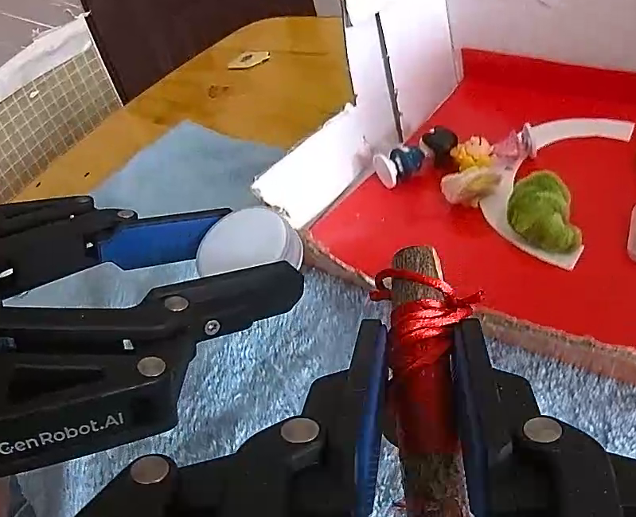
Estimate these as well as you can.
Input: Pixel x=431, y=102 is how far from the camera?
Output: 32.8 cm or so.
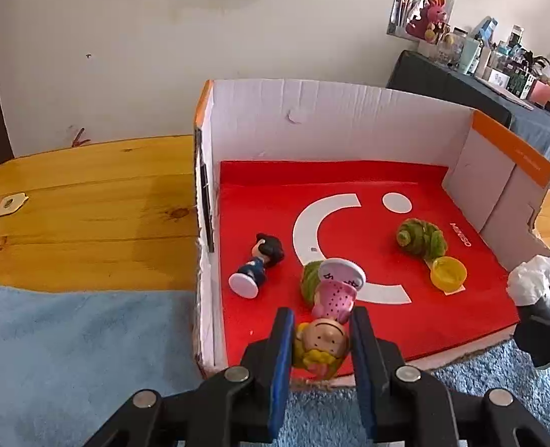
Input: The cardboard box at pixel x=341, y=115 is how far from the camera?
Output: 27.7 cm or so.
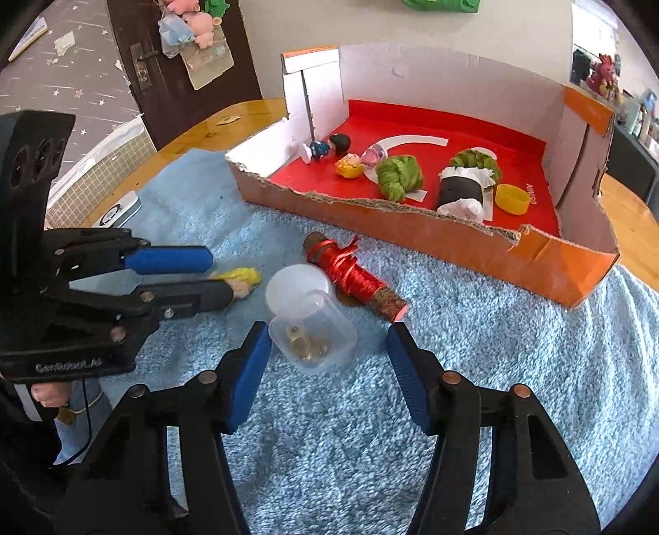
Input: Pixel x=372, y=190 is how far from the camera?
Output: 19.2 cm or so.
